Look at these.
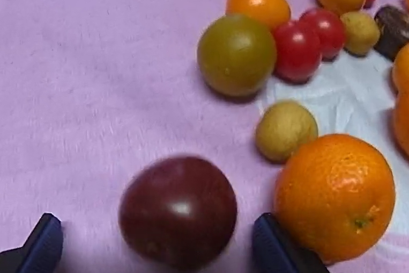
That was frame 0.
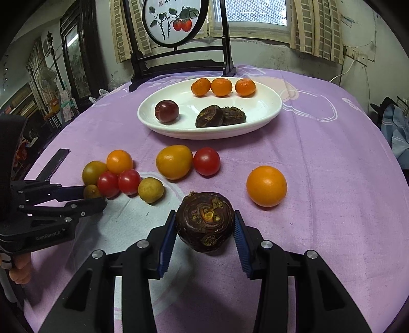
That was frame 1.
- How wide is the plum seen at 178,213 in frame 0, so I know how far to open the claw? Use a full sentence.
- The plum seen at 178,213 in frame 0 measures 1.5 inches across.
